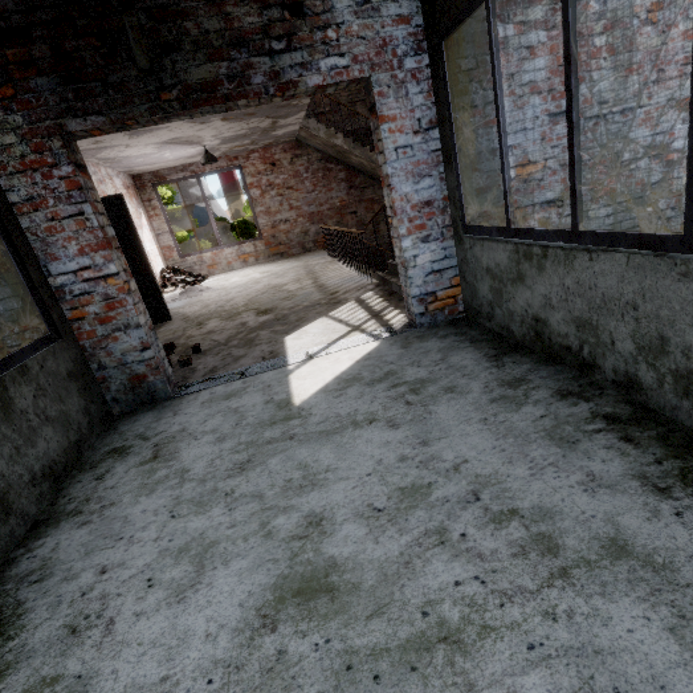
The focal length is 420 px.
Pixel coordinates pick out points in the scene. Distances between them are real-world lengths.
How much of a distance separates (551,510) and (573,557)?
0.77ft

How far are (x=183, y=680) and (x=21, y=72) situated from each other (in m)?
3.88

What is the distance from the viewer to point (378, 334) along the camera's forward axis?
4.30 m

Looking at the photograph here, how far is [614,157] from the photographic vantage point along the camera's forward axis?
4.06 metres

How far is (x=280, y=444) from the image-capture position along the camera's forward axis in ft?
8.93

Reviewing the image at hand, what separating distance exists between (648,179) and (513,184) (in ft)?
5.02

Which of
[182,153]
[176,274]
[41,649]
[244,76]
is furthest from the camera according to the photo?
[176,274]

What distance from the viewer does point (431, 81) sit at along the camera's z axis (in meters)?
3.60

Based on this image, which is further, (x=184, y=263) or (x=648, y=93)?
(x=184, y=263)

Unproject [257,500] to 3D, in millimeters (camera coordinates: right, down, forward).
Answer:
(-457, 807, 2233)

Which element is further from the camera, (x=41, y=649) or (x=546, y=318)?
(x=546, y=318)

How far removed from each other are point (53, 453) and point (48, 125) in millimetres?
2354

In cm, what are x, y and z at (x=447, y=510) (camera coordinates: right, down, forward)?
(45, 72, 182)

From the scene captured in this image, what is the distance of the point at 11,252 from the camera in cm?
322

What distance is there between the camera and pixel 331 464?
2.37 meters

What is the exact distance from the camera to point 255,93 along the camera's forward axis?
342 centimetres

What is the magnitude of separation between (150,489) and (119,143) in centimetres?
825

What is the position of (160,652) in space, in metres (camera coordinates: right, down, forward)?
(-0.66, 1.10, 1.54)

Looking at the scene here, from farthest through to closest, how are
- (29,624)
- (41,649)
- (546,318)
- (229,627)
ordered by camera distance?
(546,318)
(29,624)
(41,649)
(229,627)

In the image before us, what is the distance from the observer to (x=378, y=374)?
133 inches

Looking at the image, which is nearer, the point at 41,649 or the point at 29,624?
the point at 41,649

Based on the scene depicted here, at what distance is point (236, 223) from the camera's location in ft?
110

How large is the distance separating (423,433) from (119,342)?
9.15 feet
